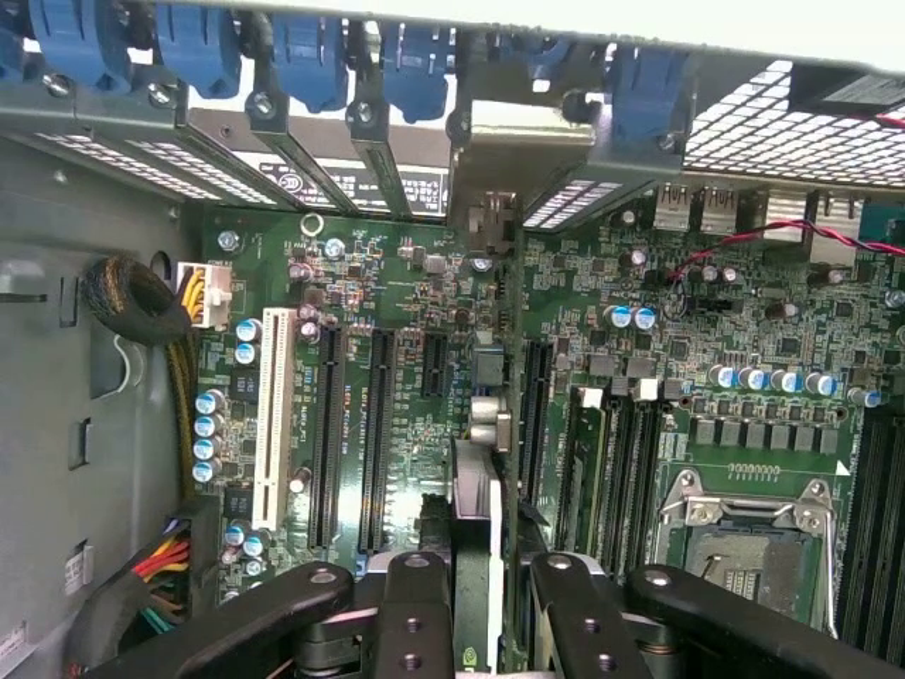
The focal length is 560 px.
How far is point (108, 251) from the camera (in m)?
0.17
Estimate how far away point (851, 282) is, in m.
0.23
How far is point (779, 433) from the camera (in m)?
0.22
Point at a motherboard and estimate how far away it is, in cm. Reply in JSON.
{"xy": [683, 410], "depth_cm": 22.8}
